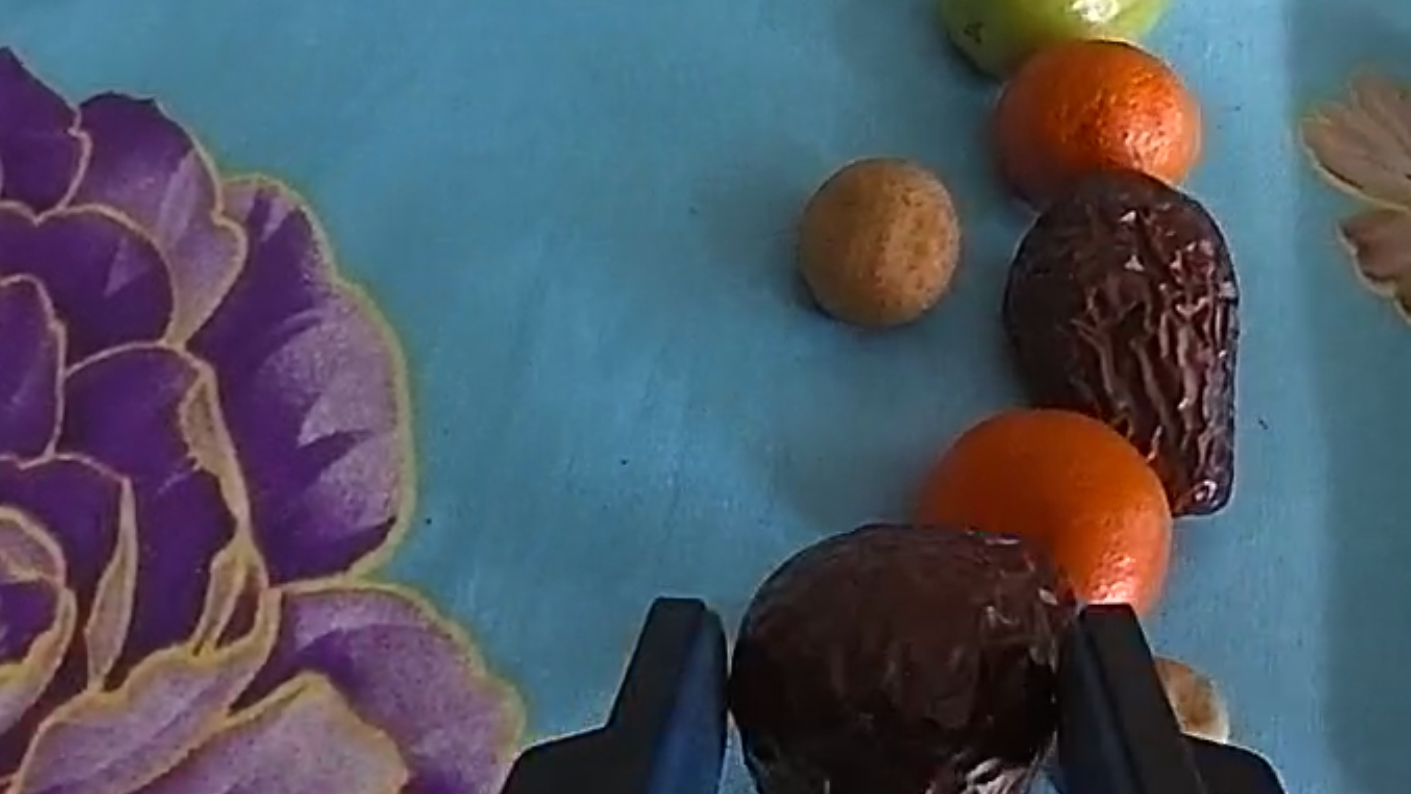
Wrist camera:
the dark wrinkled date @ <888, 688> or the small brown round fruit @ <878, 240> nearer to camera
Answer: the dark wrinkled date
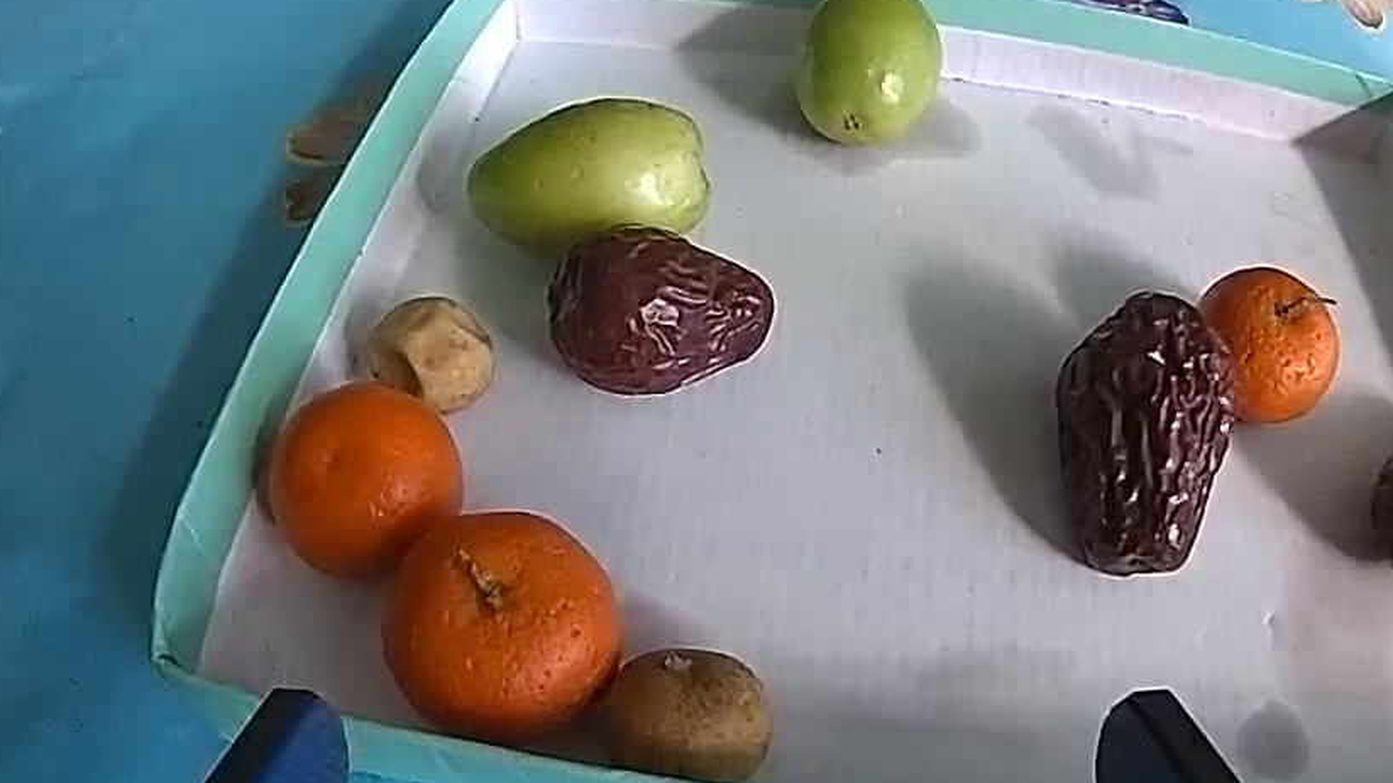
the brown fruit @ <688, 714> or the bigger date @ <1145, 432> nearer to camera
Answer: the brown fruit
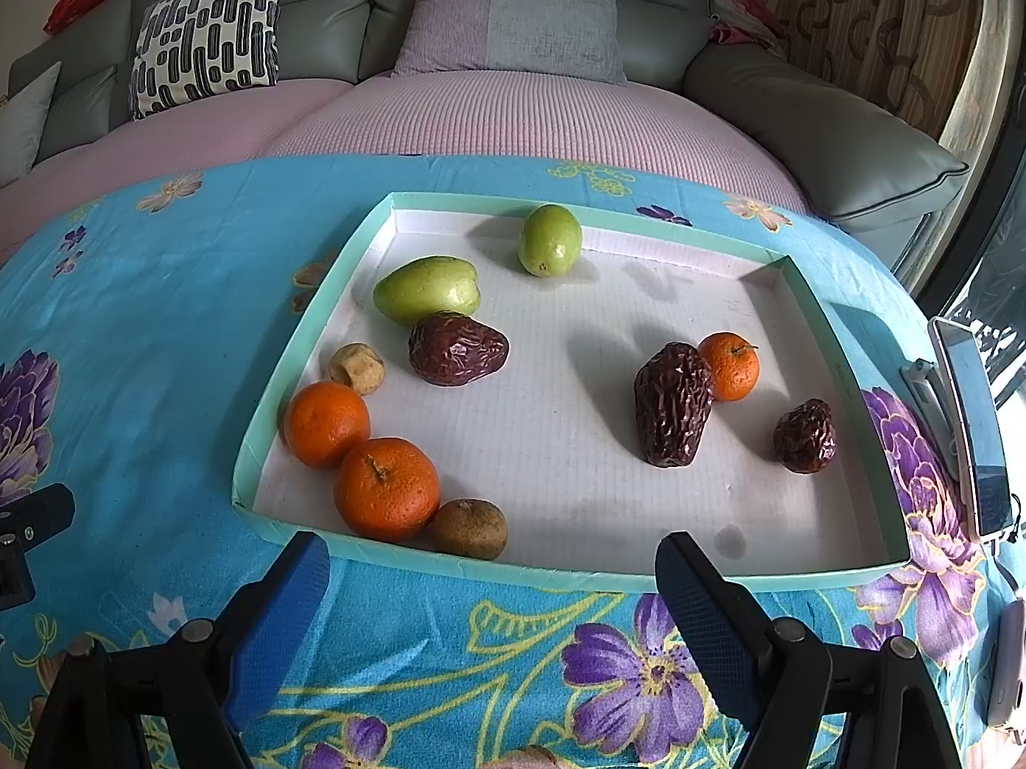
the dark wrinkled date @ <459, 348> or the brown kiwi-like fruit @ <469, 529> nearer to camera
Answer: the brown kiwi-like fruit
